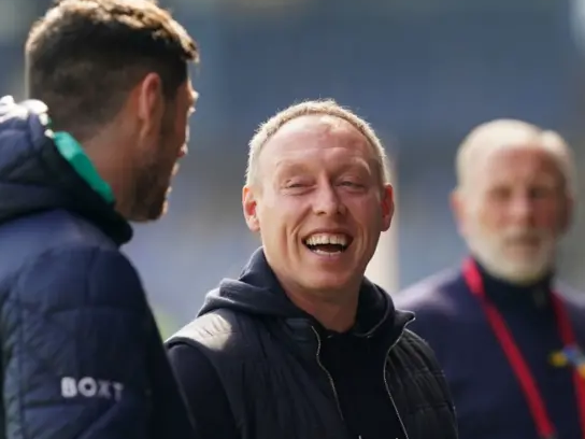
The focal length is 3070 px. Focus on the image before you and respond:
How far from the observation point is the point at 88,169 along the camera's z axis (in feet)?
16.6

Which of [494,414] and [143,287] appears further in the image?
[494,414]

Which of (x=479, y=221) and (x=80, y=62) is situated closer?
(x=80, y=62)

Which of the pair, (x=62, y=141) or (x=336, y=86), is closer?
(x=62, y=141)

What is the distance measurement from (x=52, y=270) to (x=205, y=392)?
1.04m

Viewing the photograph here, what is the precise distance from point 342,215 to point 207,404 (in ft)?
2.13

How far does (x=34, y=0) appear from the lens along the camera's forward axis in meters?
52.1

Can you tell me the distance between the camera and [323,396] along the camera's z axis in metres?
5.99

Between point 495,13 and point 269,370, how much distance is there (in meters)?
48.4

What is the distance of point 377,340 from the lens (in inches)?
251

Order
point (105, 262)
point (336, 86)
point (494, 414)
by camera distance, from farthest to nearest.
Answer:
point (336, 86)
point (494, 414)
point (105, 262)

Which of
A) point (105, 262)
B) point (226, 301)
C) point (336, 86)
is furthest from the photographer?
point (336, 86)

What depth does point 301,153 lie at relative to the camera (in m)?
6.28

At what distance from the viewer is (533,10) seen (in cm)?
5364

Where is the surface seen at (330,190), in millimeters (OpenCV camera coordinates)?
(77, -58, 6218)

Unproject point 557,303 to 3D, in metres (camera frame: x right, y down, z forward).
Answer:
(0.84, 0.27, 9.75)

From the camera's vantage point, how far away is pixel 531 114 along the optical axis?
52.4m

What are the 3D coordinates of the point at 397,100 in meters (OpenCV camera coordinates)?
(1.81, -2.05, 52.87)

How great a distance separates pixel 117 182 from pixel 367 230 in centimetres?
115

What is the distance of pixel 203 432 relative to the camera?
566 centimetres

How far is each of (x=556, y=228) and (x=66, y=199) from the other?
202 inches

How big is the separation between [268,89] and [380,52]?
8.24 ft

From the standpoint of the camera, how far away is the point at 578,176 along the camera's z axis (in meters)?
52.2
